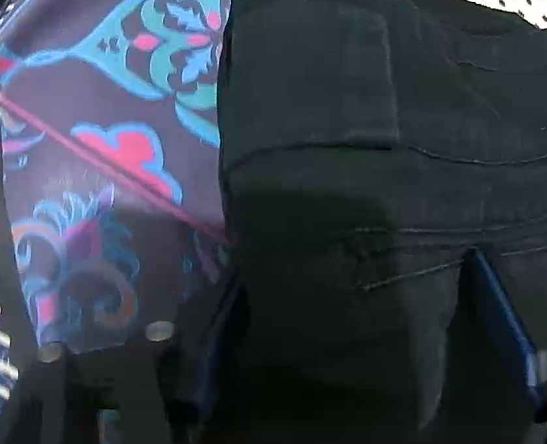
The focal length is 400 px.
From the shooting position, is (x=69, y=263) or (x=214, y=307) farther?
(x=69, y=263)

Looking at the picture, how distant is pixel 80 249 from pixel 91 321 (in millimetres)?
22

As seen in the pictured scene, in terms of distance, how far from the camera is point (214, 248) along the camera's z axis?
0.421ft

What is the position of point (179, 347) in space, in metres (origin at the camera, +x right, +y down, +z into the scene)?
(-0.020, 0.026, 0.080)

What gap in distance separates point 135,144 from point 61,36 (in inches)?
2.01

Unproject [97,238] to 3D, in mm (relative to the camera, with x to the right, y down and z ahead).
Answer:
(-55, 7, 118)

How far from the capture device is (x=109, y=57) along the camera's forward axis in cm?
13.0

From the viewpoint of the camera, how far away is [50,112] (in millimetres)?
119

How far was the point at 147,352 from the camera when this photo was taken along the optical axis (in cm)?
7.8

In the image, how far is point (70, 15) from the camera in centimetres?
12.3

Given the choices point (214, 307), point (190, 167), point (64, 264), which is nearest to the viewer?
point (214, 307)

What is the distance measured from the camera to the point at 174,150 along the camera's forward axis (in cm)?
13.4

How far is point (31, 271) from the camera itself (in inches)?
4.27

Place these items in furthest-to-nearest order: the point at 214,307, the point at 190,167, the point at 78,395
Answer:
the point at 190,167 → the point at 214,307 → the point at 78,395

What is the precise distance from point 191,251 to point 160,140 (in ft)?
0.128

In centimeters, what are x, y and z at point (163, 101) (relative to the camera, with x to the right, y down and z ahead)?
(-4.1, -4.1, 13.7)

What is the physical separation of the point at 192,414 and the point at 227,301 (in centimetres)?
3.1

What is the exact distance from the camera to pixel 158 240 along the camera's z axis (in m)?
0.124

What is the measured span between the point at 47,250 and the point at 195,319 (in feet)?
0.195

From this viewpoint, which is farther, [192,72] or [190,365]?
[192,72]

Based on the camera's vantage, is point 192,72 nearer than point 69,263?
No

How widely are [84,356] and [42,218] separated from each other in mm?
54

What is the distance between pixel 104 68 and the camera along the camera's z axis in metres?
0.129
